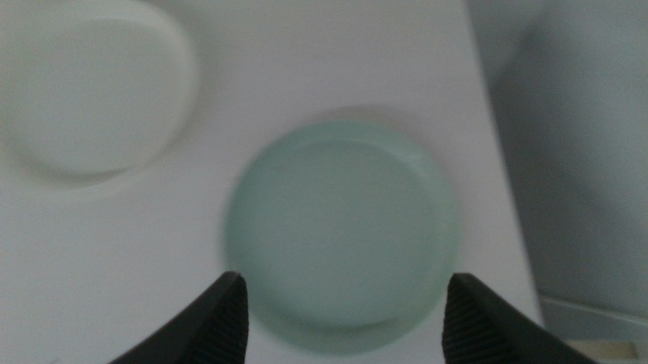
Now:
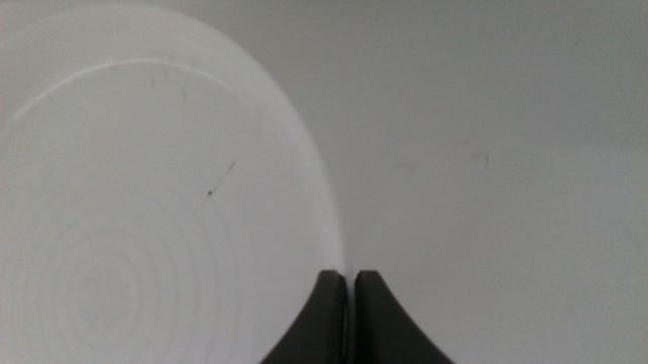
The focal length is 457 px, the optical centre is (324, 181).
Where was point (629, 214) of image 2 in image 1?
[293, 68]
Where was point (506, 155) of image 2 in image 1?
[233, 49]
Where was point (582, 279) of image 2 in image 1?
[274, 101]
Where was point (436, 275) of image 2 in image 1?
[204, 114]
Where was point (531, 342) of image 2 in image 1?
[253, 134]
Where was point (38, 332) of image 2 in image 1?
out of view
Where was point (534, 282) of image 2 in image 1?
[252, 107]
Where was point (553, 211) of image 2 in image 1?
[258, 73]
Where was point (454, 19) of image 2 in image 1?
out of view
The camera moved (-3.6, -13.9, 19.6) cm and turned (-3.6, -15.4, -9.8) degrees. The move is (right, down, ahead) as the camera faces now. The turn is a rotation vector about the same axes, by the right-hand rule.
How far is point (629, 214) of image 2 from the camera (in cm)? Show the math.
In image 1: (293, 68)
Lens distortion: small
With the camera's turn undone = (293, 68) rotated by (3.6, 15.4, 9.8) degrees = (441, 41)
Parallax in x = 441 − 629 = -188 px
Pixels from centre = 441 − 324 = 117 px
Depth = (focal length × move right − pixels from centre × move ahead) / parallax = (457 × (-3.6) − 117 × 19.6) / (-188) = (-1645.2 − 2293.2) / (-188) = -3938.4 / (-188) = 20.9 cm
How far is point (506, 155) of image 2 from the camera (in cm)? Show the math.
In image 1: (233, 49)
Lens distortion: small
With the camera's turn undone = (233, 49) rotated by (3.6, 15.4, 9.8) degrees = (382, 16)
Parallax in y = 16 − 155 = -139 px
Pixels from centre = 16 − 181 = -165 px
Depth = (focal length × move down − pixels from centre × move ahead) / parallax = (457 × (-13.9) − (-165) × 19.6) / (-139) = (-6352.3 − (-3234)) / (-139) = -3118.3 / (-139) = 22.4 cm
